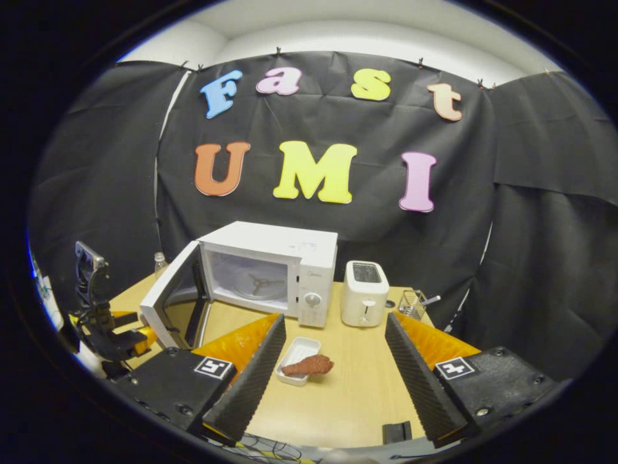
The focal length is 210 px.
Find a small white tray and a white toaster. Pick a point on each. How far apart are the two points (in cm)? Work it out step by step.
Small white tray: pixel (295, 354), depth ~ 43.4 cm
White toaster: pixel (364, 293), depth ~ 55.4 cm
Difference across the image ~ 24.1 cm
Depth difference = 55.4 - 43.4 = 12.0 cm
Total distance = sqrt(difference across the image**2 + depth difference**2) = sqrt(24.1**2 + 12.0**2) = 26.9 cm
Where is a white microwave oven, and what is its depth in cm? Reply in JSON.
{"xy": [301, 247], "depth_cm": 57.3}
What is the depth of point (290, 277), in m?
0.528
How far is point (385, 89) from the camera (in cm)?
73.1
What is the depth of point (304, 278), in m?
0.493
